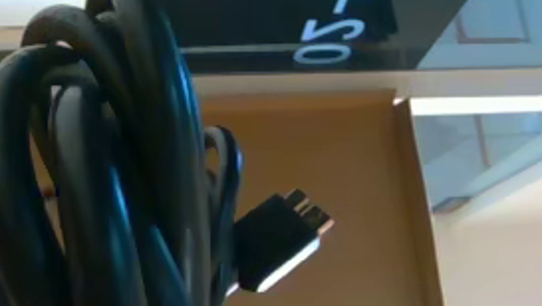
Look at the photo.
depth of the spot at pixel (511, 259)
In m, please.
2.166
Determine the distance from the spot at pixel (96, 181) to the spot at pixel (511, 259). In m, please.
2.260
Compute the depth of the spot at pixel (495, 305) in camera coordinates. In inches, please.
83.7
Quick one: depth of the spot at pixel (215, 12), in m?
0.861
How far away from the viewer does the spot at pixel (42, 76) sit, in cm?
9.1
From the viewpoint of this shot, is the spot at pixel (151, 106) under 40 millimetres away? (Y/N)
N
